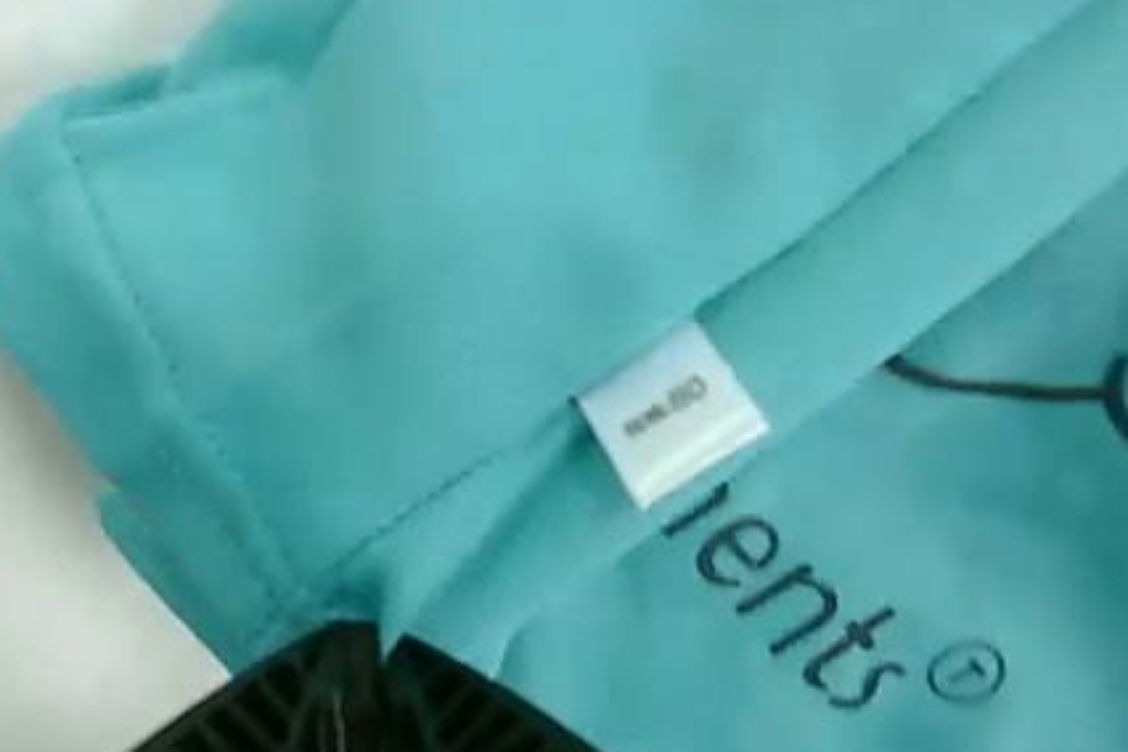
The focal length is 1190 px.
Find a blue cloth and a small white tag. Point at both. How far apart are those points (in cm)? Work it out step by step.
Blue cloth: at (925, 115), depth ≈ 14.7 cm
Small white tag: at (665, 414), depth ≈ 15.3 cm
Gap across the image ≈ 4.7 cm
Depth gap = 15.3 - 14.7 = 0.6 cm
Distance = sqrt(gap across the image^2 + depth gap^2) = sqrt(4.7^2 + 0.6^2) = 4.7 cm
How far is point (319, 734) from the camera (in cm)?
11.8
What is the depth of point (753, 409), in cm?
15.3
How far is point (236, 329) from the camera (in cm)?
15.4
